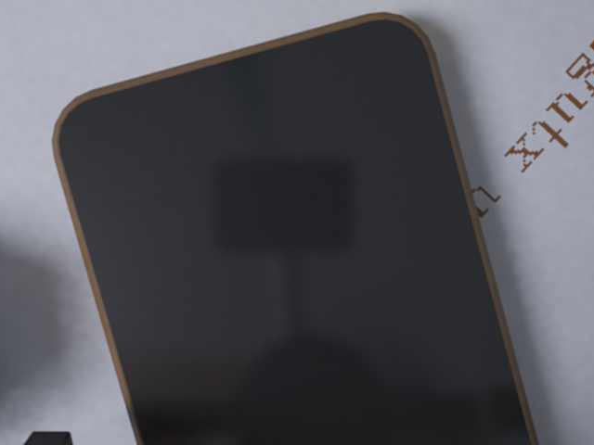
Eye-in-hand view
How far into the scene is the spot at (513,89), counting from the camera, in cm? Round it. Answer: 11
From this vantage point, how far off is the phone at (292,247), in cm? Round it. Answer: 10
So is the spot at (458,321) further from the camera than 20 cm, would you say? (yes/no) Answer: no
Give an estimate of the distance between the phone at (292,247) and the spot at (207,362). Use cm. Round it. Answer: 3
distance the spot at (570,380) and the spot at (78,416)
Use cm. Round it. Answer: 10
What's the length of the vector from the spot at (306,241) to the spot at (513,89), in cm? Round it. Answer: 5
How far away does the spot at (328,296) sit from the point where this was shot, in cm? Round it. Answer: 10
